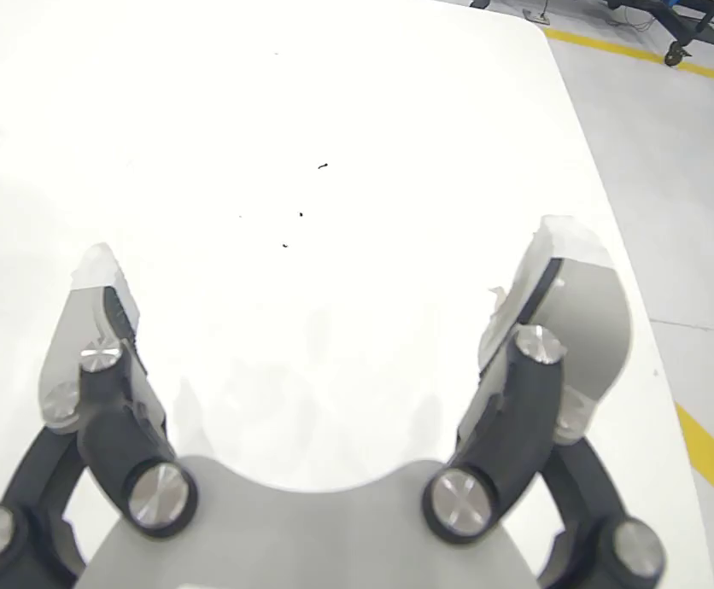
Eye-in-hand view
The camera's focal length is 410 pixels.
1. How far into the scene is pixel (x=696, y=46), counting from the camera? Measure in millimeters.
Pixel (x=696, y=46) sits about 1983 mm away.
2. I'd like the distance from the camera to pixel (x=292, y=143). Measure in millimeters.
That's 275 mm.
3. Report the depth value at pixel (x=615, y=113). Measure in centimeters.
It's about 156.3 cm away.
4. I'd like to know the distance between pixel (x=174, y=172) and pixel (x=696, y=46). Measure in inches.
That's roughly 108.4 in.
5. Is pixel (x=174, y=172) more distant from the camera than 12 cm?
Yes.
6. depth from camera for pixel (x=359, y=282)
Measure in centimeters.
Around 24.0 cm.
